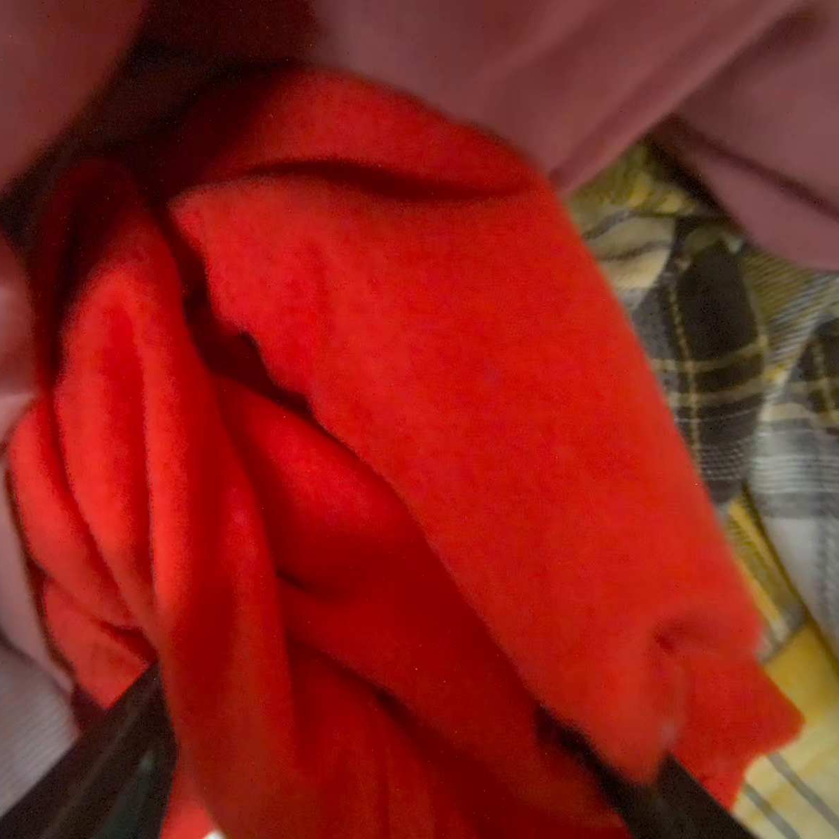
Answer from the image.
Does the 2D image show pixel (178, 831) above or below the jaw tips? below
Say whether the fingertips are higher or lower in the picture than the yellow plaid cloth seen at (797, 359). lower
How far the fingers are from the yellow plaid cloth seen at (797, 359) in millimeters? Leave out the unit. 109
